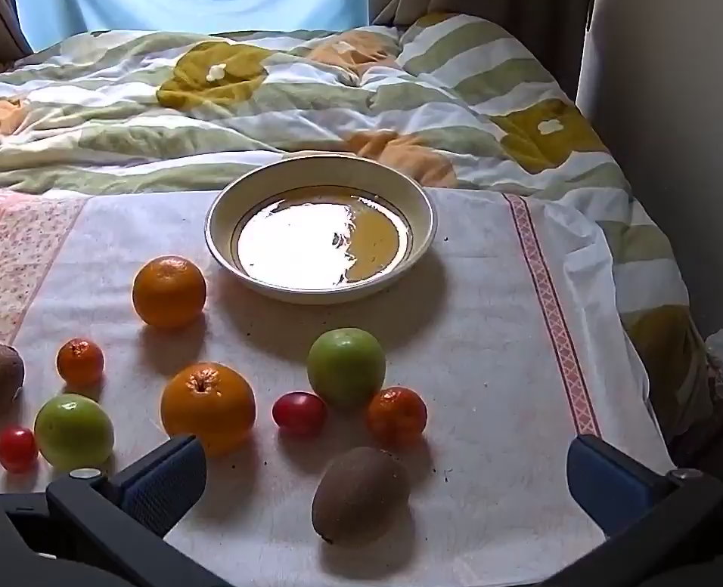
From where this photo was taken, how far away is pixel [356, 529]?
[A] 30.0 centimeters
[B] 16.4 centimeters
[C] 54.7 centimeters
[A]
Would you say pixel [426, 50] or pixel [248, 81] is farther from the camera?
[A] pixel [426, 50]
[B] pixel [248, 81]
[A]
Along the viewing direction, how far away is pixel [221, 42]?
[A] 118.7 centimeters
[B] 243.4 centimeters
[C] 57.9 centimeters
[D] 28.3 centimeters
[A]
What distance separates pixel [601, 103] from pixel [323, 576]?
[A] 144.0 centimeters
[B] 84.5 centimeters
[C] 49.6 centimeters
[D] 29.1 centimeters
[A]
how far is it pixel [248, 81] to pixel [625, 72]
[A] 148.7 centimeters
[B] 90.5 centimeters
[B]
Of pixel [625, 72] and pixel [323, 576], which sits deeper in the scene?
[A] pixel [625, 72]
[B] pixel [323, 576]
[A]
